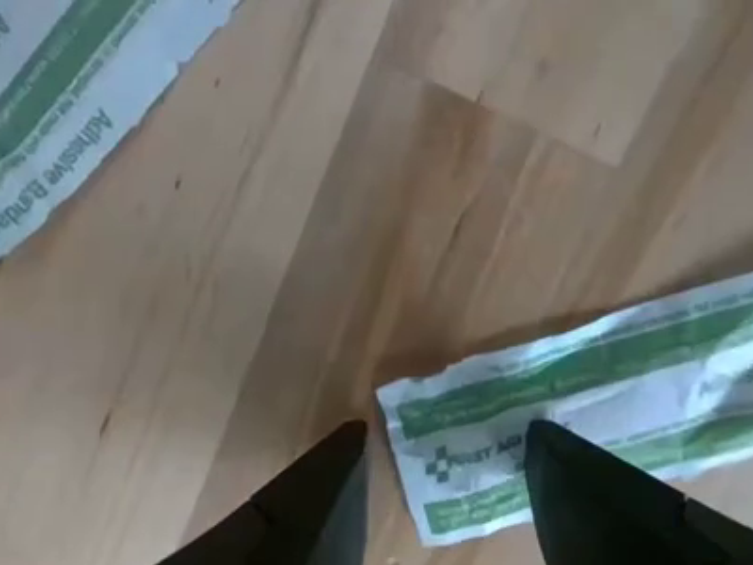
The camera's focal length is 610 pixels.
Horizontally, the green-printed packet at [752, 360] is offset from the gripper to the right.
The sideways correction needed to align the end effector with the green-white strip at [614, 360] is 1.1 in right.
